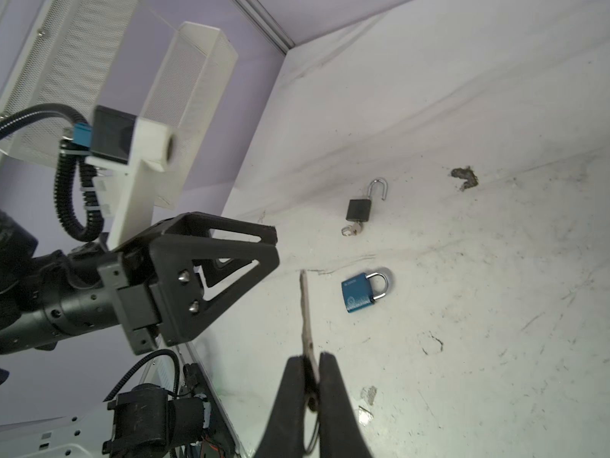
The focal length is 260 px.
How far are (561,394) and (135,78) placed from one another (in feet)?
2.43

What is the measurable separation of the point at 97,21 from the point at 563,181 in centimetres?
60.7

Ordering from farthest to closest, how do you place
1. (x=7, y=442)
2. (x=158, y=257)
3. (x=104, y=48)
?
(x=104, y=48) > (x=7, y=442) > (x=158, y=257)

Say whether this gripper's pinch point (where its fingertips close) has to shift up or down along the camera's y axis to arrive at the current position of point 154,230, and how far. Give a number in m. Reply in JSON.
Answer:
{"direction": "up", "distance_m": 0.047}

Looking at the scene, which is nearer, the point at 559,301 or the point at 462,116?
the point at 559,301

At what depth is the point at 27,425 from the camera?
33.5 centimetres

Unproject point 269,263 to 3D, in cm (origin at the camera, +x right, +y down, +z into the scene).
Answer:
(-2.6, 2.3, 18.7)

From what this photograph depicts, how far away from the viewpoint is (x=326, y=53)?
1.758 feet

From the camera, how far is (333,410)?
2.63 inches

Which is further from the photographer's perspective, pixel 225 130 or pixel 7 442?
pixel 225 130

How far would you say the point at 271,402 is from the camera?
377mm

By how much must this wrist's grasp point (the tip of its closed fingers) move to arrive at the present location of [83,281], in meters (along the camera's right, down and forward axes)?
(-0.152, -0.015, 0.084)

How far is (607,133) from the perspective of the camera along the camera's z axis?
0.21 meters

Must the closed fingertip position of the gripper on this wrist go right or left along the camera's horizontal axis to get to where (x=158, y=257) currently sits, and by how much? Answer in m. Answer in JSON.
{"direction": "left", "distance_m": 0.088}

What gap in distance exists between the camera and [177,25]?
21.41 inches

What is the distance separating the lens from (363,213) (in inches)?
13.66

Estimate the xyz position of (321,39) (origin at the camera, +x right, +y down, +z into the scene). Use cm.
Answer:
(3.7, -40.0, 56.8)

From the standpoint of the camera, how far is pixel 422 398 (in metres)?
0.25

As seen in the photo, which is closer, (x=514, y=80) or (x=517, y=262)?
(x=517, y=262)

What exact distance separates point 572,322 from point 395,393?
0.528 feet

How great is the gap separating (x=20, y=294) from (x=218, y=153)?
1.788 feet

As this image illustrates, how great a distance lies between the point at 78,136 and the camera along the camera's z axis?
0.17m

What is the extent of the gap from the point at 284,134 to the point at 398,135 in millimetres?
281

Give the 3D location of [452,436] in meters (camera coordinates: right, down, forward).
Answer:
(0.129, 0.169, 0.227)

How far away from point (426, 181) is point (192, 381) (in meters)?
0.52

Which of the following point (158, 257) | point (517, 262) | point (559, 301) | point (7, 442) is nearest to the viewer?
point (158, 257)

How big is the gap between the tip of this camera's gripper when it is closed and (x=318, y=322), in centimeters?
27.4
